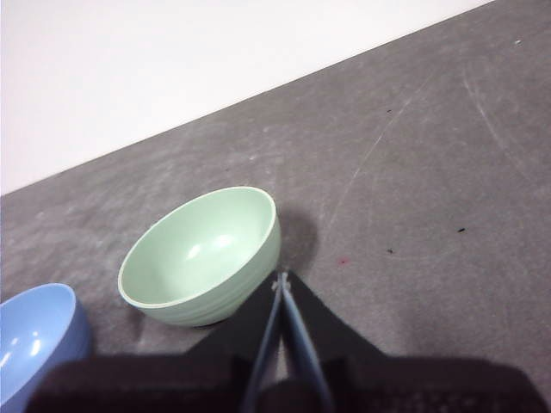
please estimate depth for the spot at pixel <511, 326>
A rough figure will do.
The camera sees the spot at pixel <511, 326> at a depth of 22 centimeters.
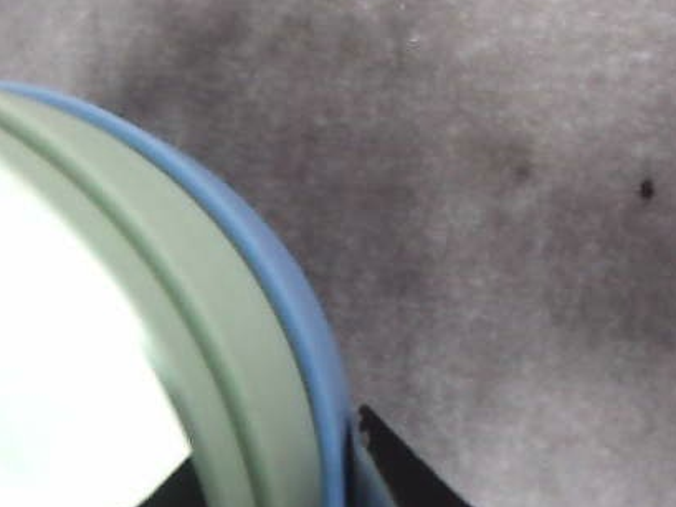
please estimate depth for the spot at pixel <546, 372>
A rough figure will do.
The camera sees the spot at pixel <546, 372> at a depth of 16 centimeters.
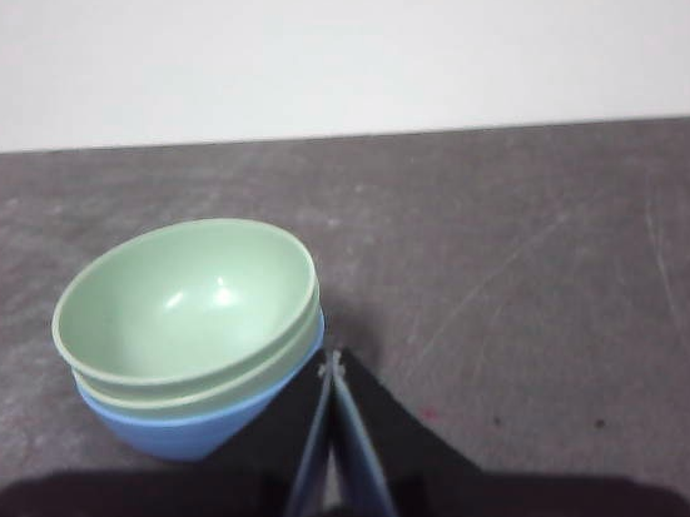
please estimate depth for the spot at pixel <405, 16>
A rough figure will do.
The camera sees the spot at pixel <405, 16> at a depth of 70 centimeters.
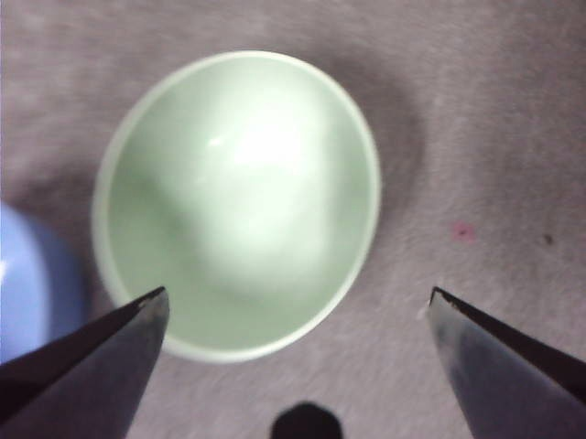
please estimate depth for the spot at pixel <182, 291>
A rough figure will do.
The camera sees the spot at pixel <182, 291> at a depth of 22 centimeters.
